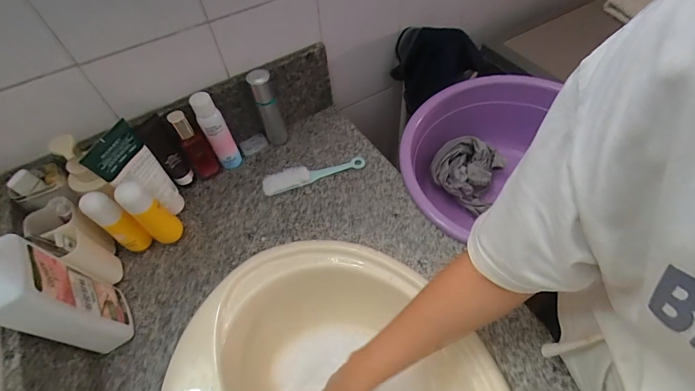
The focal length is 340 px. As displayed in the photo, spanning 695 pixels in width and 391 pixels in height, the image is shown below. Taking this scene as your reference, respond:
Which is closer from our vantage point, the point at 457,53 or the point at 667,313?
the point at 667,313

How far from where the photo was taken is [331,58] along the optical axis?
0.837m

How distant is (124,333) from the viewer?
1.708ft

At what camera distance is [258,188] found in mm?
700

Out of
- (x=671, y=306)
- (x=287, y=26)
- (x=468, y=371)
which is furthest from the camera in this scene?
(x=287, y=26)

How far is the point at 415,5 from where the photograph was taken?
83.3 centimetres

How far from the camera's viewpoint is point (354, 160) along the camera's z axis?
0.706m

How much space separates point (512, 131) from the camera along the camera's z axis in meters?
0.831

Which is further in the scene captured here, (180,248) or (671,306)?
(180,248)

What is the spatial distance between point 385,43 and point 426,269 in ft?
1.884

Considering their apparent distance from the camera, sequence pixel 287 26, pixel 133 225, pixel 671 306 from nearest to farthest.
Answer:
1. pixel 671 306
2. pixel 133 225
3. pixel 287 26

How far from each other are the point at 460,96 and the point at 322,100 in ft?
1.020

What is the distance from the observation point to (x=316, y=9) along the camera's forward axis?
2.222 ft

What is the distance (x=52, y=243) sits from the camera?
1.698 ft

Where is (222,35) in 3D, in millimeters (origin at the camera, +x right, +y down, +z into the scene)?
(-223, -287, 614)

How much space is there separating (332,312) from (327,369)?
9.6cm

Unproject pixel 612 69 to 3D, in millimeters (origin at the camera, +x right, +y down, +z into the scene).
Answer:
(166, -79, 215)

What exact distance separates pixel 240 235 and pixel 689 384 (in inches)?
23.46

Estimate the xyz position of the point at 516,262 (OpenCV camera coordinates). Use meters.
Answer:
(0.162, 0.064, 0.329)

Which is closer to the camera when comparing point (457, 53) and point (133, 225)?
point (133, 225)

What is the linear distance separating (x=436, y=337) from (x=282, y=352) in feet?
1.061

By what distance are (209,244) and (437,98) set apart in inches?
22.12

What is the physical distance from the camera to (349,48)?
0.832 m
